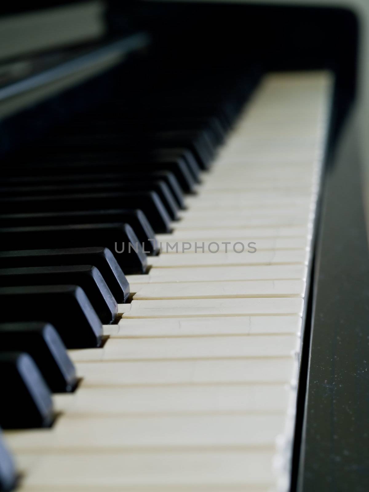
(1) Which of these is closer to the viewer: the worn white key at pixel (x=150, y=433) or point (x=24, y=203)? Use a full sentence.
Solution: Between point (x=24, y=203) and the worn white key at pixel (x=150, y=433), the nearer to the camera turns out to be the worn white key at pixel (x=150, y=433).
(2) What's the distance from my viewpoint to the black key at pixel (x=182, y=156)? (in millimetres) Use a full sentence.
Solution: Seen from the camera, the black key at pixel (x=182, y=156) lies at a depth of 319 millimetres.
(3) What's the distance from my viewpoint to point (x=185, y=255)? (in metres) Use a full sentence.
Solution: The estimated depth of point (x=185, y=255) from the camera is 0.256 metres.
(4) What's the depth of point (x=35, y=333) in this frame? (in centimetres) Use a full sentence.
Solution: The camera sees point (x=35, y=333) at a depth of 19.7 centimetres.
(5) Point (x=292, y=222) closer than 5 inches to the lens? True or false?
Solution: false
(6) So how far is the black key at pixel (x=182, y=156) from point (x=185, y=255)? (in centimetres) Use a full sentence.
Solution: Measured point to point, the black key at pixel (x=182, y=156) and point (x=185, y=255) are 7.0 centimetres apart.
